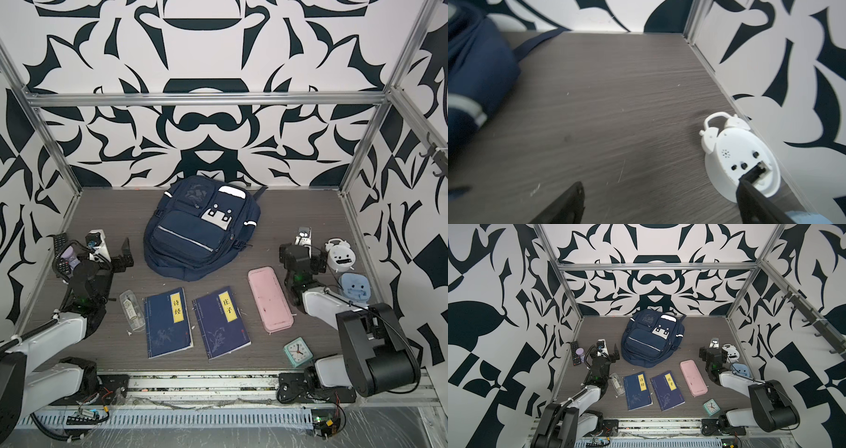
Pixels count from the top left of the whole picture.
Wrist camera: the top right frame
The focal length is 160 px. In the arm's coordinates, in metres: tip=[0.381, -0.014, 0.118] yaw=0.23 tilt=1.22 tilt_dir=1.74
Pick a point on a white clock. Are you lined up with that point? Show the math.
White clock: pixel (739, 159)
Going straight down, the gripper lands at: (644, 220)
Offset right in the picture: about 0.116 m
Offset up in the picture: about 0.058 m
Picture right, in the arm's axes = (cos(yaw), sin(yaw)) = (cos(0.23), sin(0.23)) = (0.974, 0.228)
Picture up, in the arm's axes = (-sin(yaw), cos(yaw)) = (-0.228, 0.974)
Move = offset right * picture right + offset up * picture up = 0.116 * (0.974, 0.228) + 0.058 * (-0.228, 0.974) = (0.100, 0.083) m
New position = tip + move = (0.381, -0.014) + (0.100, 0.083) = (0.481, 0.069) m
Length of the move = sqrt(0.100^2 + 0.083^2) = 0.130 m
Lined up (within 0.02 m)? 0.130 >= 0.02, so no
